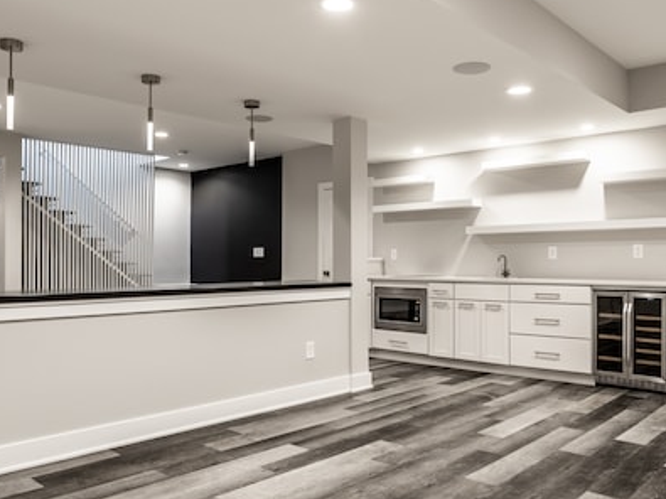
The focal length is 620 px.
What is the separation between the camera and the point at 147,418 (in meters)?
3.65

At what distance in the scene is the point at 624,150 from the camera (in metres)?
5.55

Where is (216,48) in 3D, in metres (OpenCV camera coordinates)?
(-0.65, -1.12, 3.52)

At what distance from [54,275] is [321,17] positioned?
541 cm

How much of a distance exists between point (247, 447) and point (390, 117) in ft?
9.59

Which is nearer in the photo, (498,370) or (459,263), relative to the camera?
(498,370)

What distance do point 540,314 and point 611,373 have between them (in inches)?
29.1

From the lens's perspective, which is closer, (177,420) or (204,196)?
(177,420)

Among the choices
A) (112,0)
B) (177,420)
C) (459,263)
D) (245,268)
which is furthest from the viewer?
(245,268)

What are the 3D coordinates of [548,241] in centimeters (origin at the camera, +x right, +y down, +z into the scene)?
(210, -7, 603)

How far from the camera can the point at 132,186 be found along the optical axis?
26.7 feet

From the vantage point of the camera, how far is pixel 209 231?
30.4 feet

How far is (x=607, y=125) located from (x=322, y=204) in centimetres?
345

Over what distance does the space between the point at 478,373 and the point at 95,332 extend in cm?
360

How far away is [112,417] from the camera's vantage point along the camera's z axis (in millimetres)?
3503

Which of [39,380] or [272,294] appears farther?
[272,294]

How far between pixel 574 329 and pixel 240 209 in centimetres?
513

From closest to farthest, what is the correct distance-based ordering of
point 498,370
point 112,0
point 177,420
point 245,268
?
point 112,0 < point 177,420 < point 498,370 < point 245,268

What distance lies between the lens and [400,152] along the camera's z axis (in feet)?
22.3

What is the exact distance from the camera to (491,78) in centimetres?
404

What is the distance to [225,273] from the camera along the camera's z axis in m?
9.03

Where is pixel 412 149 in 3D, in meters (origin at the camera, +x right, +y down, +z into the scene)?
(0.83, -1.05, 6.57)

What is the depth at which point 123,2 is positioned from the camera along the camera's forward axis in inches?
114
